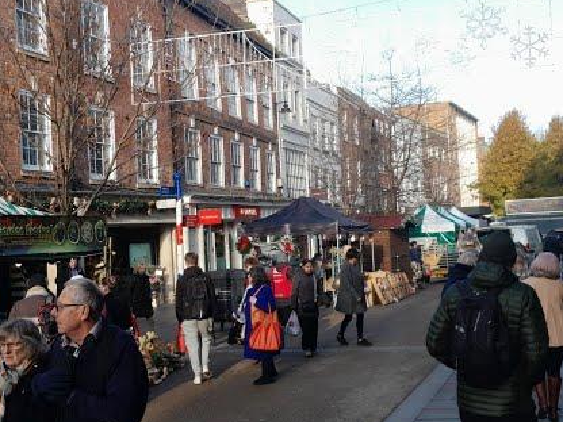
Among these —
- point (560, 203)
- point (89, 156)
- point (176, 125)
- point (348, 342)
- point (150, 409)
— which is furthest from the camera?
point (560, 203)

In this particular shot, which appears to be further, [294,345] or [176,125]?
[176,125]

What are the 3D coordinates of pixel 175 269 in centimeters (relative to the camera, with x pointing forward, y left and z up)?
(2565, 324, -179)

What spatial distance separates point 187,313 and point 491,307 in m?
6.60

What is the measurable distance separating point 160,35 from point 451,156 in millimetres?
26350

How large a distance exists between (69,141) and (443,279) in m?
18.2

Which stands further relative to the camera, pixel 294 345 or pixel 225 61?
pixel 225 61

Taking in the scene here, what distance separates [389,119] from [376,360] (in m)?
24.4

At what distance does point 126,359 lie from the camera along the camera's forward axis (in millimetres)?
3985

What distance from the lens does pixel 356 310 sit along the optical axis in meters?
13.6

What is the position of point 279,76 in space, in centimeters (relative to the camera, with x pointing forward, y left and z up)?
(3672, 9, 587)

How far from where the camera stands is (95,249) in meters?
10.4

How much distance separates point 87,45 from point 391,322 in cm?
804

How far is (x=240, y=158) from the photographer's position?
32149 millimetres

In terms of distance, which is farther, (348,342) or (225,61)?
(225,61)

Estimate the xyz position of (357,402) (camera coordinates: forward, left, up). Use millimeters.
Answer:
(9168, -827, -2073)

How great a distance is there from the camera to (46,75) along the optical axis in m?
15.9

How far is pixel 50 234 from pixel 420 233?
2060 cm

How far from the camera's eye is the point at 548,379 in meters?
7.69

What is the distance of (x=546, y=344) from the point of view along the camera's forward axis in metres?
4.46

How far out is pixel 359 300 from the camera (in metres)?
13.7

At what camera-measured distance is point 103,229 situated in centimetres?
1070

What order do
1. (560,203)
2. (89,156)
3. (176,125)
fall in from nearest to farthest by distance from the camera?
(89,156), (176,125), (560,203)
